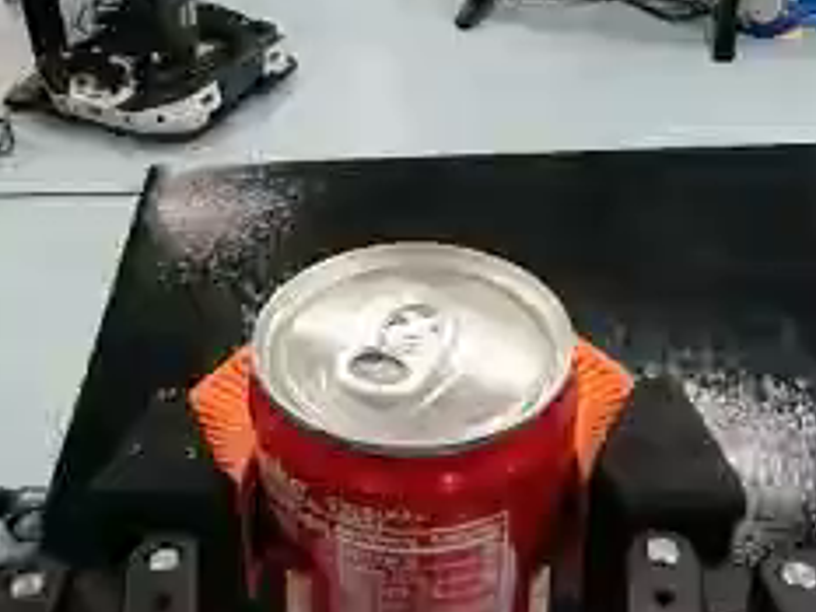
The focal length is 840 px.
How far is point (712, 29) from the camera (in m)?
3.010
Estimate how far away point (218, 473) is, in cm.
13.4
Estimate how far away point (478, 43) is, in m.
2.846
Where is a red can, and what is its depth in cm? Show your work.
Location: (408, 361)
Edge pixels: (274, 524), (558, 524)
Size in the image = 558 − 274 = 284 px
Actual size ≈ 4.7 cm
Distance from the camera = focal length × actual size / size in the image = 840 × 4.7 / 284 = 13.9 cm
